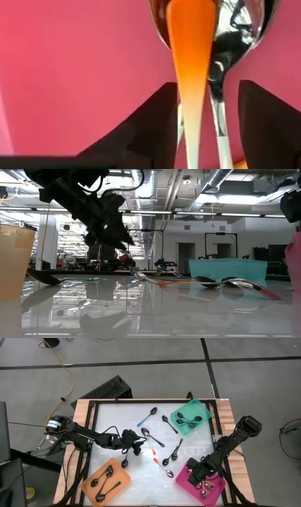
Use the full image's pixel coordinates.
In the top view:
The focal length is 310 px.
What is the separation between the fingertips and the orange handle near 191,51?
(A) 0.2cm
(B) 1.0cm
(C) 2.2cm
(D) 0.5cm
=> (C) 2.2cm
